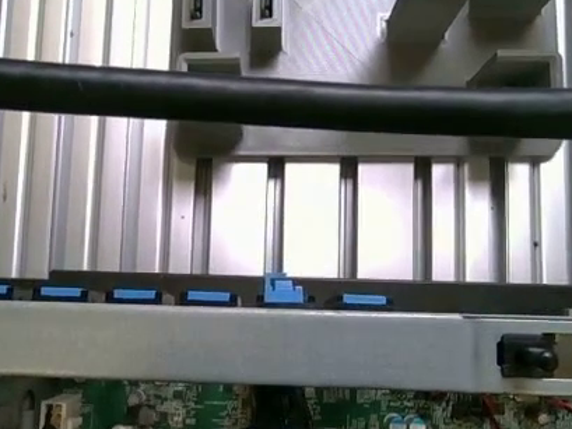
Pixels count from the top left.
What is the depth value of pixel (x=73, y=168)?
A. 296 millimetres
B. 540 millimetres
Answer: A.
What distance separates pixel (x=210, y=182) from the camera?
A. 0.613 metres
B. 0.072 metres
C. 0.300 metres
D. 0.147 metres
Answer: C.
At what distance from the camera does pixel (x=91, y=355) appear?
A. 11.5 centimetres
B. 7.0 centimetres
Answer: A.
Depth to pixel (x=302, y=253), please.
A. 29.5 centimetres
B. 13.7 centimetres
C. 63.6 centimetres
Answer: A.
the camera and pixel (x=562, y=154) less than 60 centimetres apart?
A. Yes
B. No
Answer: A.
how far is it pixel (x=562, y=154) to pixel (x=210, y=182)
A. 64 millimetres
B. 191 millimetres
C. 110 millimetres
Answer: B.
